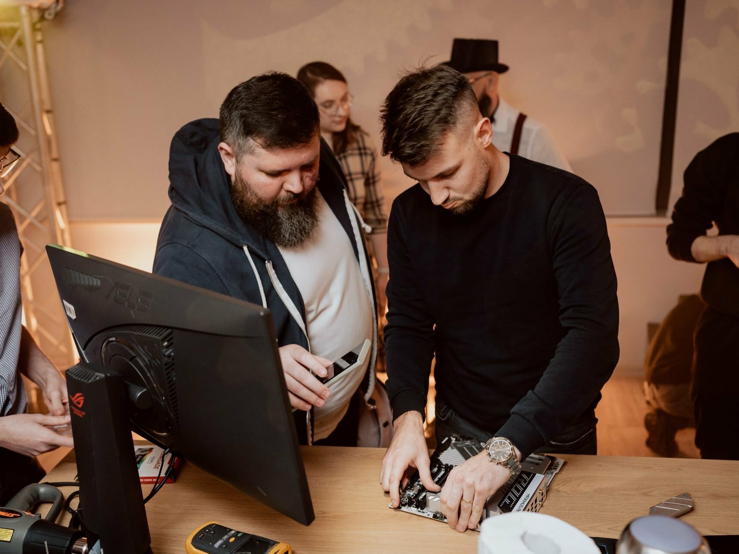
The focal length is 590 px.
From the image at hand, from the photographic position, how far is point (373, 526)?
1119 mm

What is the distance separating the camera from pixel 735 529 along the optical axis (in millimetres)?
1075

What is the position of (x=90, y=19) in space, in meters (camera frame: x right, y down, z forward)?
(-1.85, -1.70, 3.88)

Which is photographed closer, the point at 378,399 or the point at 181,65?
the point at 378,399

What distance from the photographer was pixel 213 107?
394 cm

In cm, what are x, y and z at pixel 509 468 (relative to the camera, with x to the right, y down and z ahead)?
(26, 35, 108)

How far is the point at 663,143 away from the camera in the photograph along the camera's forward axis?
12.1 ft

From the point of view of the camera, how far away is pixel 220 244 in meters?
1.47

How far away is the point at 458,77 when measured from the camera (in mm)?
1306

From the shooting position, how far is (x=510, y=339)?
1.42 meters

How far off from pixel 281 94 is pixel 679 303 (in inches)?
127

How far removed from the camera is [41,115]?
383 centimetres

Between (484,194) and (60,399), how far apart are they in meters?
1.17

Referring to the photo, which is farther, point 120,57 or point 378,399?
point 120,57

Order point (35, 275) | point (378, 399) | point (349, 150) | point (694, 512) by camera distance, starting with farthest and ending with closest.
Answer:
point (35, 275)
point (349, 150)
point (378, 399)
point (694, 512)

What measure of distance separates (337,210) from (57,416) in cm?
91

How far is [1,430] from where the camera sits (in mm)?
1261

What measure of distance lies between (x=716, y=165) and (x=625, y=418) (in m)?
1.61

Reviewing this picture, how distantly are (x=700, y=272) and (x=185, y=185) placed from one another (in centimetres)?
347

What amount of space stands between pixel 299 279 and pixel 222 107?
0.49 meters

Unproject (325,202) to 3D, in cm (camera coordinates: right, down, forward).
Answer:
(-13, -22, 175)

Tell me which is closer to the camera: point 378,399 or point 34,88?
point 378,399

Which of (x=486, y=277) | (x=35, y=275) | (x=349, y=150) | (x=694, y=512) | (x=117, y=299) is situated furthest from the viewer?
(x=35, y=275)
